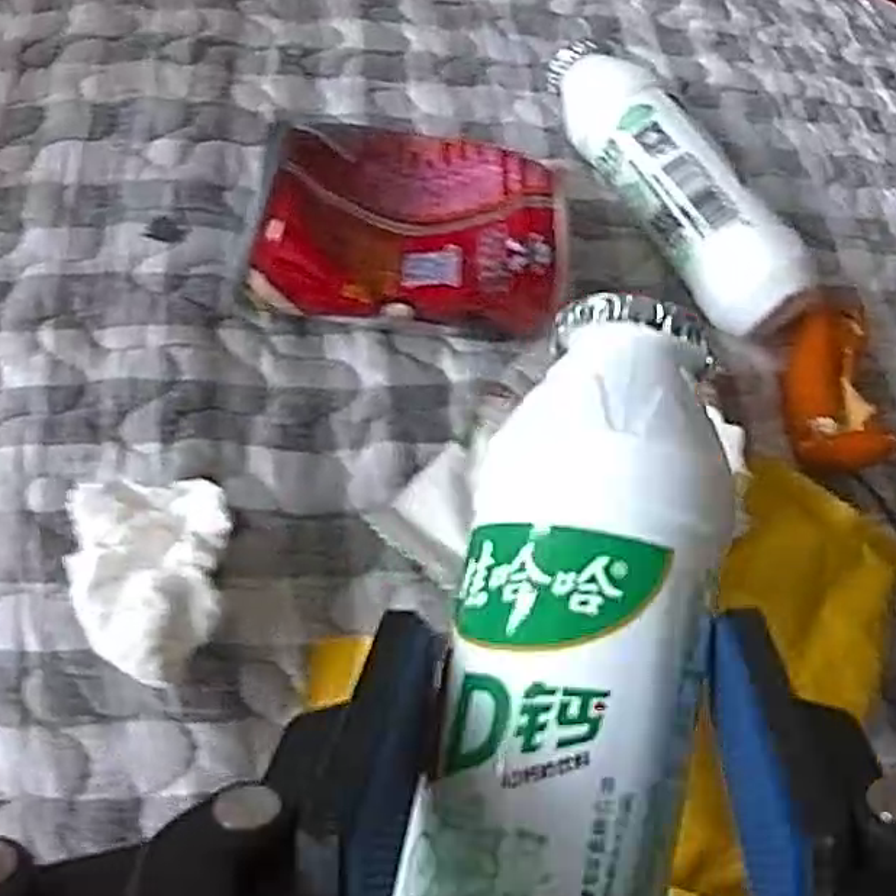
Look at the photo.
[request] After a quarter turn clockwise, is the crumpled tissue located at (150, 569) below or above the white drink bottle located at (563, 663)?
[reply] above
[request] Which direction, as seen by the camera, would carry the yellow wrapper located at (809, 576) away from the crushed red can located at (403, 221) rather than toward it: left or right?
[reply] right
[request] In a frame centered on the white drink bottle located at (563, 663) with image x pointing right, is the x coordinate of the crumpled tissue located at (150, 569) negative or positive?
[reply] negative
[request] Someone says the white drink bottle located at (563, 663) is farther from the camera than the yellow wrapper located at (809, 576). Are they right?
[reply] no
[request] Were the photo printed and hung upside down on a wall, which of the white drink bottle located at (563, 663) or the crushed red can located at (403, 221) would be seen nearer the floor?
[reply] the crushed red can
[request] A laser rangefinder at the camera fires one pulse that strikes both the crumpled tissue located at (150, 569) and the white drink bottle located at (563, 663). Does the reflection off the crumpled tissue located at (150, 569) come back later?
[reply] yes
